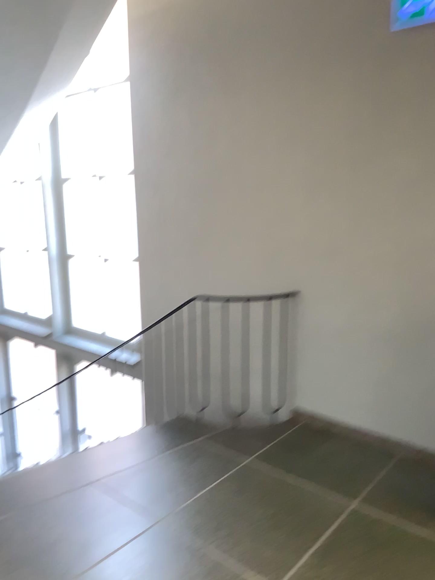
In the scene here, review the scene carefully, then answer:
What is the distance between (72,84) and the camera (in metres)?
4.21

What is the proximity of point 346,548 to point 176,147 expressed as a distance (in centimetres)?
303

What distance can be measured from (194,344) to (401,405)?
69.1 inches

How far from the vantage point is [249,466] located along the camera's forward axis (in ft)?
9.18

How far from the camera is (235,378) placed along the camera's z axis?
3855 millimetres

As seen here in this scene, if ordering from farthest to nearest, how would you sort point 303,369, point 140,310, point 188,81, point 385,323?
point 140,310, point 188,81, point 303,369, point 385,323

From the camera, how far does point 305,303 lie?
10.9 feet

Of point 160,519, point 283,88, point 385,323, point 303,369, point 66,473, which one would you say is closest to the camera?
point 160,519

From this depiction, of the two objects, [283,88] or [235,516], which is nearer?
[235,516]

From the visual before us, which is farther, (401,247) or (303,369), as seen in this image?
(303,369)

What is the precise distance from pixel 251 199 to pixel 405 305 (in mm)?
1309

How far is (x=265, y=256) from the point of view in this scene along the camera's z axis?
11.4 feet

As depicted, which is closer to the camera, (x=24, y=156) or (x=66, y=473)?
(x=66, y=473)

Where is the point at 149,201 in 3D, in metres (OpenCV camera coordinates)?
(-0.60, -0.76, 4.23)

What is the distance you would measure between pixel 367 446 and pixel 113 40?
3852 millimetres

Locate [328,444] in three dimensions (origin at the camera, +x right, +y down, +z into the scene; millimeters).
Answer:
(694, 982, 3045)

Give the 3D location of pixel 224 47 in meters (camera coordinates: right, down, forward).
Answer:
(0.04, -1.72, 3.46)

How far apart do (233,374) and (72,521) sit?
1787 mm

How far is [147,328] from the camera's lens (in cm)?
445

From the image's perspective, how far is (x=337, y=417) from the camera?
3271 millimetres

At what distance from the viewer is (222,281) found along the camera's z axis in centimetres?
380

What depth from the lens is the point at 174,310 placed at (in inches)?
165

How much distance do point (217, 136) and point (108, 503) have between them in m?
2.57
